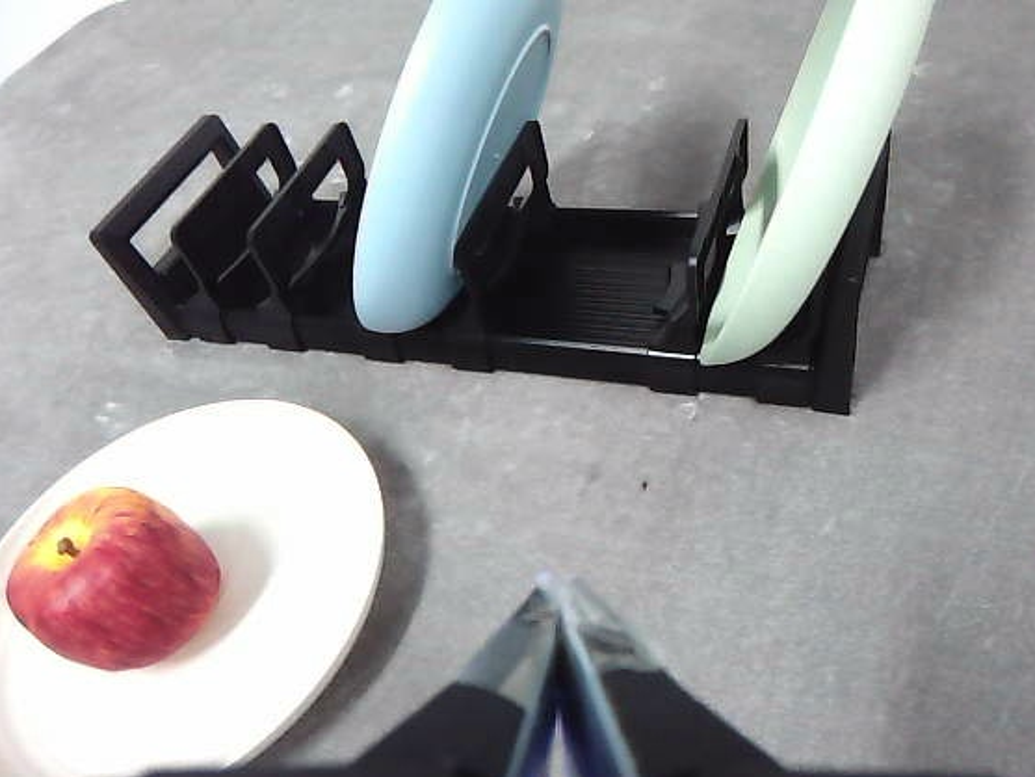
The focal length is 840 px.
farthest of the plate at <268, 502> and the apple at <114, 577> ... The plate.
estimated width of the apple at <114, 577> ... 2.9 in.
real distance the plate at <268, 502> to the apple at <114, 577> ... 3.8 in.
